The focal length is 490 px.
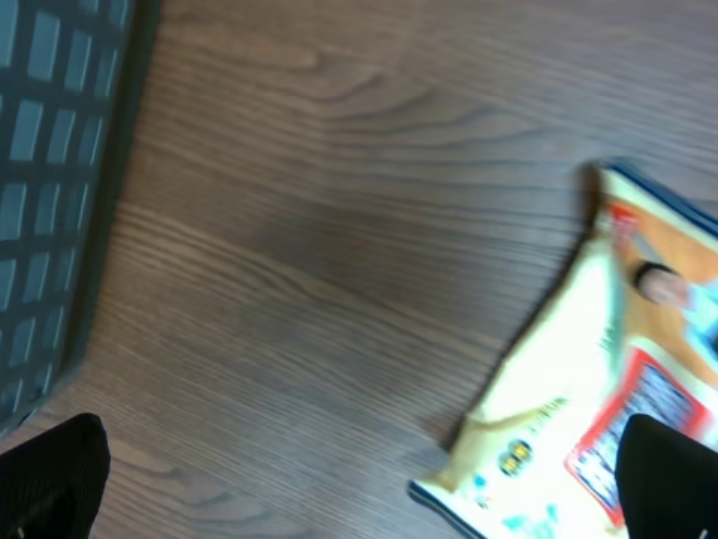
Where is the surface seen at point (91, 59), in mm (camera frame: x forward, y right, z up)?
(232, -129, 102)

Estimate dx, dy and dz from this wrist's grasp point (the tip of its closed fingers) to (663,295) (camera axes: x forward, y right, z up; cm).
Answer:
(11.6, 13.4, 2.3)

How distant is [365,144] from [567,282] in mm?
135

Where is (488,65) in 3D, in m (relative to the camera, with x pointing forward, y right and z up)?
(0.264, 0.070, 0.111)

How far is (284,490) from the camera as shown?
0.316 metres

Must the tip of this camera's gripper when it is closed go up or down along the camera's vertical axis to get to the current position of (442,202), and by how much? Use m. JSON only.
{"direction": "up", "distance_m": 0.072}

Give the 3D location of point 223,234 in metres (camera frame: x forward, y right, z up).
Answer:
(0.302, -0.084, 0.022)

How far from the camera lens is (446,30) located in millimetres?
266

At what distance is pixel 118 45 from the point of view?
0.823 ft

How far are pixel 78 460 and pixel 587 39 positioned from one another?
285mm

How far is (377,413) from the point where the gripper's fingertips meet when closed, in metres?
0.211

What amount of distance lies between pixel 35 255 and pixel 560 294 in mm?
272

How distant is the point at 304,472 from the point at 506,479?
12.9 cm

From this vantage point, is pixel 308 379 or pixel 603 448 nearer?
pixel 603 448

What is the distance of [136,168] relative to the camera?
0.306m

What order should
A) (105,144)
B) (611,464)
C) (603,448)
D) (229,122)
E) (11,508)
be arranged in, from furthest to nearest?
(229,122)
(105,144)
(603,448)
(611,464)
(11,508)

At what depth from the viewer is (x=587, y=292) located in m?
0.250

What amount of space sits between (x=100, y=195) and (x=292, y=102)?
128 mm

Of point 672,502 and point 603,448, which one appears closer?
point 672,502

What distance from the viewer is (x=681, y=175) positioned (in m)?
0.254

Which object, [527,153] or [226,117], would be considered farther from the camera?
[226,117]

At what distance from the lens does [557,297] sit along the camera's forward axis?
0.269 meters

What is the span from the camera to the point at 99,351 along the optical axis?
0.327m

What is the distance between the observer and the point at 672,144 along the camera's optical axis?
0.830 feet

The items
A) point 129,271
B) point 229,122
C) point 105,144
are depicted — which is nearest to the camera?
point 105,144

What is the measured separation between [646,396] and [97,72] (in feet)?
1.014

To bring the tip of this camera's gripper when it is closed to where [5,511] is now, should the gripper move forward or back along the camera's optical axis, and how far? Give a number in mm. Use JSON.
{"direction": "back", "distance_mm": 32}
